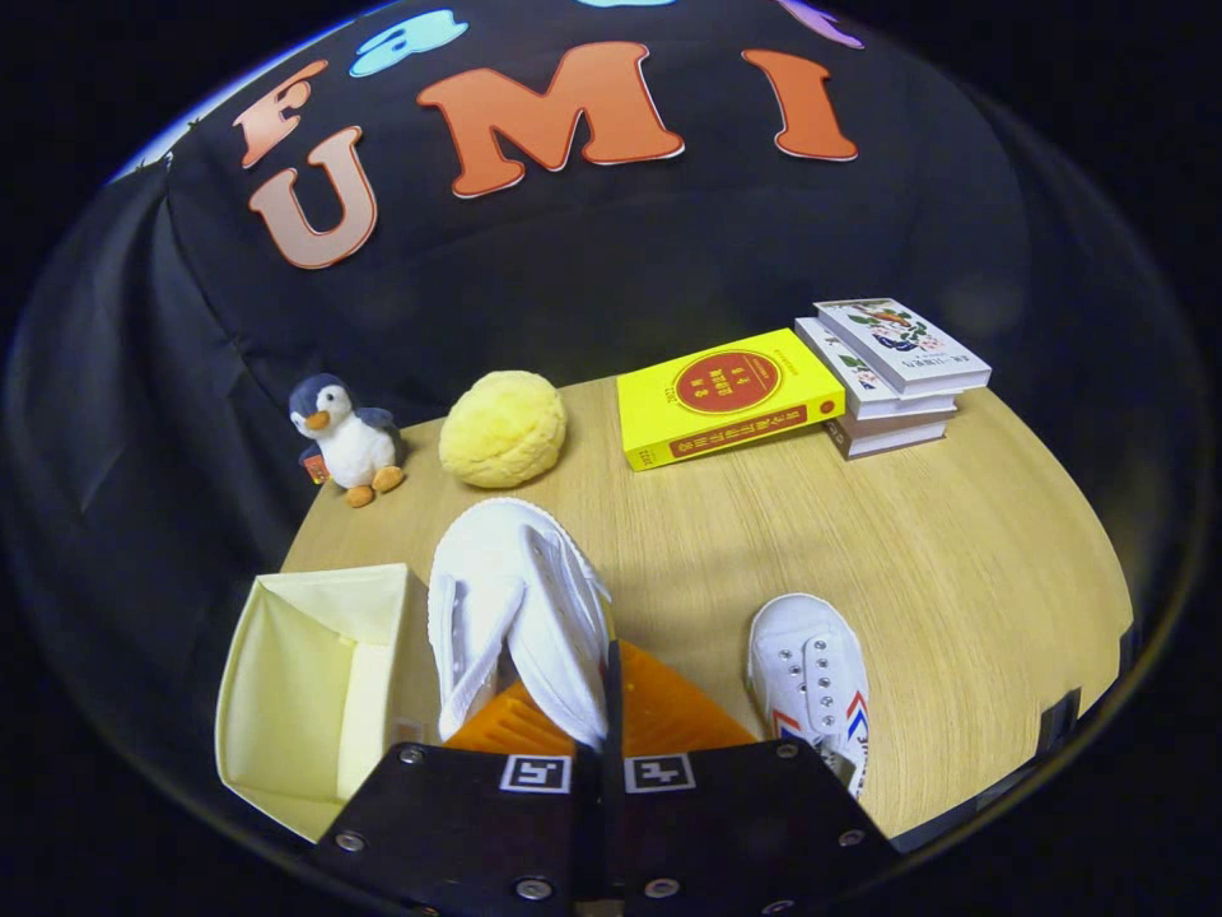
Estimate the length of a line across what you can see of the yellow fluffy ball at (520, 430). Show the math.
Physical size ≈ 14.9 cm
Edge pixels: (441, 430), (567, 430)
Size in the image = 567 − 441 = 126 px
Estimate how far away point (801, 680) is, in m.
0.225
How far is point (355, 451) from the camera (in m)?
0.525
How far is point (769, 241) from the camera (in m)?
0.502
